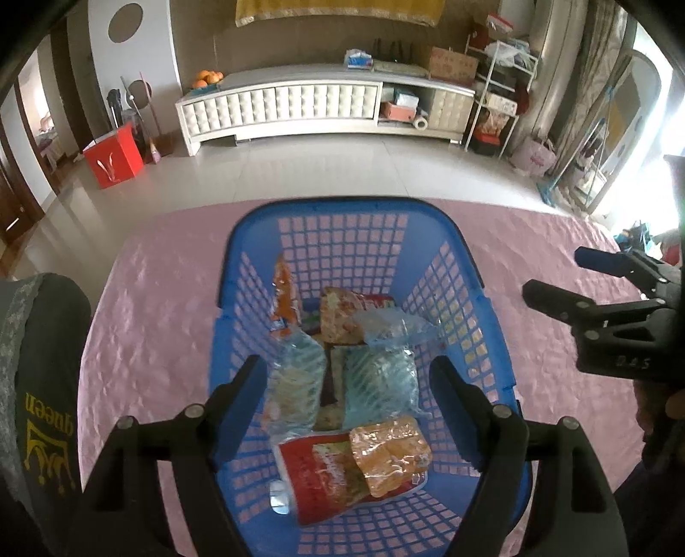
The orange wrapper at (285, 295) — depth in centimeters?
Approx. 20.9 centimetres
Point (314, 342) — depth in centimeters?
Approx. 18.6 centimetres
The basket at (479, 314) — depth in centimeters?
Approx. 16.0 centimetres
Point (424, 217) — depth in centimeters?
Approx. 20.9 centimetres
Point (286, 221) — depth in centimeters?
Approx. 20.4 centimetres
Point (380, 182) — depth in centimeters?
Approx. 114.2 centimetres
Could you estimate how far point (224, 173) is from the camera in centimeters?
Approx. 114.0 centimetres
